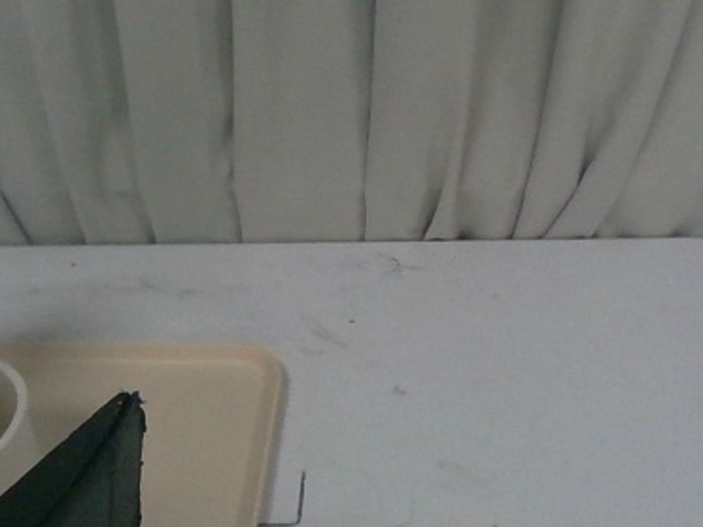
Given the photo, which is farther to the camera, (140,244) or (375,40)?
(140,244)

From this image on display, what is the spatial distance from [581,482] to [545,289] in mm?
182

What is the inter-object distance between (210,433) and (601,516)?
0.731 ft

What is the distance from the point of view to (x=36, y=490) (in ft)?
0.26

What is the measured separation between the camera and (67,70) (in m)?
0.51

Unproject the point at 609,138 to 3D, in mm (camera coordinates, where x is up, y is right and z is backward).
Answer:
(91, 187, -541)

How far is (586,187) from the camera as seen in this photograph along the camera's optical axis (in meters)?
0.58

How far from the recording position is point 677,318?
0.54 metres

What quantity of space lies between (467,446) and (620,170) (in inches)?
9.97

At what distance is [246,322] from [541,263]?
236 millimetres

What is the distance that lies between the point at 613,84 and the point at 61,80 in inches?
15.01

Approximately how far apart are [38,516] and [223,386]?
415 millimetres

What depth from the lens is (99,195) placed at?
1.934 feet

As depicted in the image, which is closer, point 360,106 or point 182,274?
point 360,106

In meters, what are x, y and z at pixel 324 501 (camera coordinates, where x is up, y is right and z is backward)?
(-0.127, -0.015, -0.410)

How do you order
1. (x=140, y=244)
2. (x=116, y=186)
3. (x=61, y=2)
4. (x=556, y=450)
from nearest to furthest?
(x=556, y=450), (x=61, y=2), (x=116, y=186), (x=140, y=244)

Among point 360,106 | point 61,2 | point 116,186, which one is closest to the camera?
point 61,2

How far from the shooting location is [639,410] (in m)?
0.46

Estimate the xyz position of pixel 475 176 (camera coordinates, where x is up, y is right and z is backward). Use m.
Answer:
(0.067, 0.095, -0.576)

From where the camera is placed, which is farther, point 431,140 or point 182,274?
point 182,274

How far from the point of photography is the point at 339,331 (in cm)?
53.1

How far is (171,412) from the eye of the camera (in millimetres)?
466

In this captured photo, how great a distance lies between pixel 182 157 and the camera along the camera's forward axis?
21.96 inches
